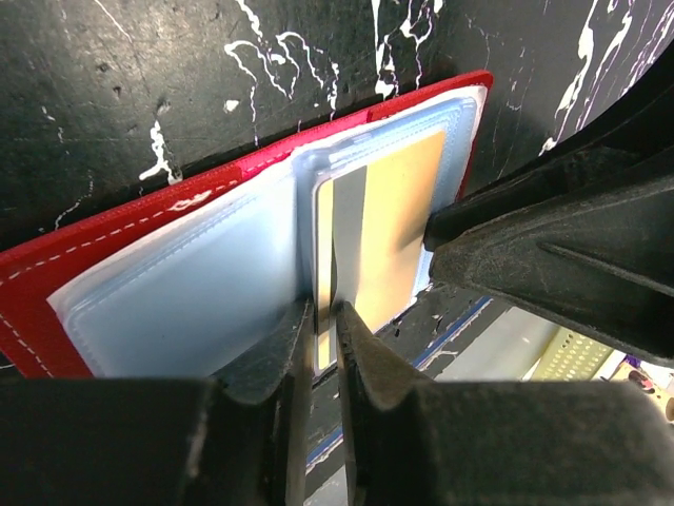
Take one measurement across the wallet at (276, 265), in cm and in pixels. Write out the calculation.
Physical size ≈ 15.1 cm
Endpoints: (20, 369), (460, 192)
Apparent size = √((460 - 20)² + (369 - 192)²) = 474 px
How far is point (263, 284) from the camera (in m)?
0.12
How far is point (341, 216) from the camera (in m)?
0.12
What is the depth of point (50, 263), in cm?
7.8
